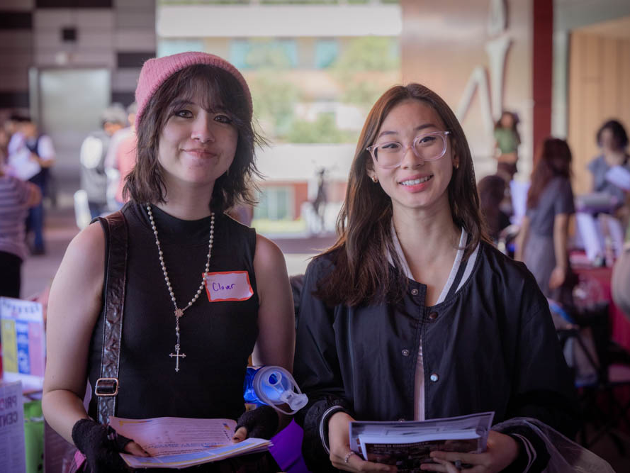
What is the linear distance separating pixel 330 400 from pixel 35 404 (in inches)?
37.9

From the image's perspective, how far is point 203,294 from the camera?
1422 millimetres

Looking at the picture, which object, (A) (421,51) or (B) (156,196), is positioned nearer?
(B) (156,196)

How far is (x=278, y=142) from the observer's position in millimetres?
13099

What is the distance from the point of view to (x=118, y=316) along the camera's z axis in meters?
1.35

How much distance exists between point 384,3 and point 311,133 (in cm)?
293

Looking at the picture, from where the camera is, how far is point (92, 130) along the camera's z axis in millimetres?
11192

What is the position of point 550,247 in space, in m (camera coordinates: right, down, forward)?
(1.53, 0.07, 4.45)

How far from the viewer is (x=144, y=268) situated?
55.5 inches

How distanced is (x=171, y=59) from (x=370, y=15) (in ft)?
41.7

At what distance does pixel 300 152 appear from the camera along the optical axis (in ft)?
40.2

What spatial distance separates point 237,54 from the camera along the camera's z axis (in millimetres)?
13458

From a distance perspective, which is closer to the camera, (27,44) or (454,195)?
(454,195)

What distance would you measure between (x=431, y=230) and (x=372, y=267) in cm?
15

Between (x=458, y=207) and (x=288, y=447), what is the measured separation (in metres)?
0.71

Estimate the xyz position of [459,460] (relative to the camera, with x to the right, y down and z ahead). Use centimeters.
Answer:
(26, 40, 123)

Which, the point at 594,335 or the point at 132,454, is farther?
the point at 594,335

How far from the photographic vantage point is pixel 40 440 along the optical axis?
66.0 inches

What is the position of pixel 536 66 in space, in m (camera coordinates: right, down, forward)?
(2.61, -2.01, 8.07)

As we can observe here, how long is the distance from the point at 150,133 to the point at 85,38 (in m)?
10.7

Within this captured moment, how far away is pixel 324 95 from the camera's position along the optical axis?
1401 cm

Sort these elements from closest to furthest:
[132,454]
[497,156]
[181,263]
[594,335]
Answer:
1. [132,454]
2. [181,263]
3. [594,335]
4. [497,156]

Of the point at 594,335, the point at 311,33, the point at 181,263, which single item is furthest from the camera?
the point at 311,33
